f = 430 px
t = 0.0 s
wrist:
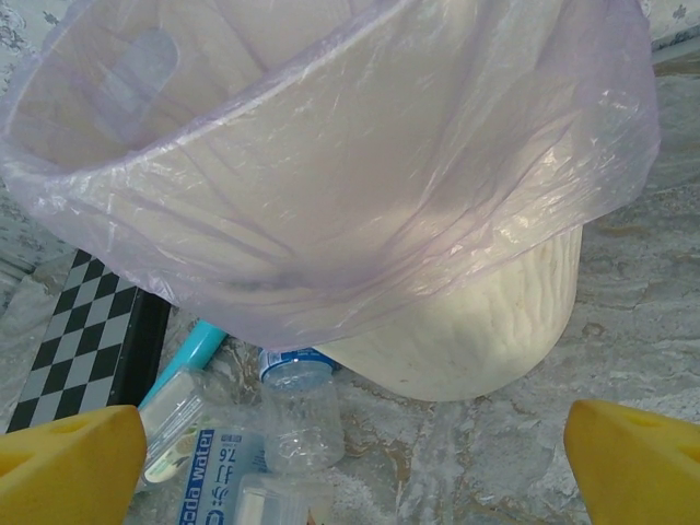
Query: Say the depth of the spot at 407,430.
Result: Approximately 33.8 centimeters.
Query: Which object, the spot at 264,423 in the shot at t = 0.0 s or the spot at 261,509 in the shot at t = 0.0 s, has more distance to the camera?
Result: The spot at 264,423 in the shot at t = 0.0 s.
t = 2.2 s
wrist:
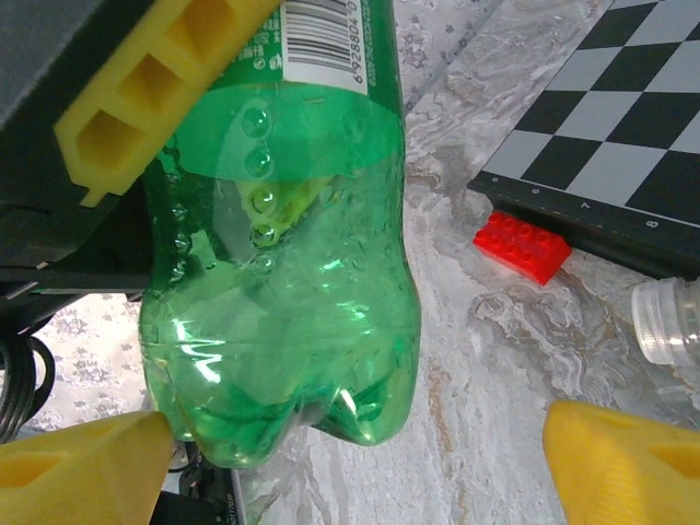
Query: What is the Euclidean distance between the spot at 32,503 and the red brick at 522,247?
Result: Approximately 29.2 centimeters.
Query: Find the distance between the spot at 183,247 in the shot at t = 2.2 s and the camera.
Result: Approximately 8.3 centimeters.
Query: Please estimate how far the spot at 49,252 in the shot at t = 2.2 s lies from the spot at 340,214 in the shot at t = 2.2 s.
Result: Approximately 5.3 centimeters.
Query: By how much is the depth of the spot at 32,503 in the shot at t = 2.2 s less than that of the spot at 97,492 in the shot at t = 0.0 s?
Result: 2.1 centimeters.
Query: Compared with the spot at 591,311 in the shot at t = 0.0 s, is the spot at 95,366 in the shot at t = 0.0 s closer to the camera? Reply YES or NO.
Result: NO.
